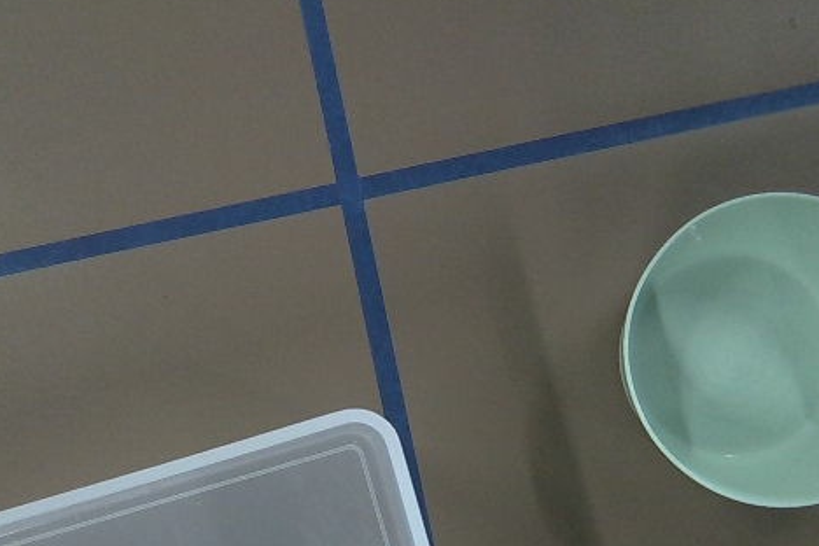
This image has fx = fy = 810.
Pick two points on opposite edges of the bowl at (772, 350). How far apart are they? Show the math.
True span ≈ 12.1 cm
Opposite edges: (768, 193), (768, 506)
Span in the image = 506 − 193 = 313 px
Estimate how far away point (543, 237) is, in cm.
35.4
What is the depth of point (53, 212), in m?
0.36
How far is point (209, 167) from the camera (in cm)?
35.6
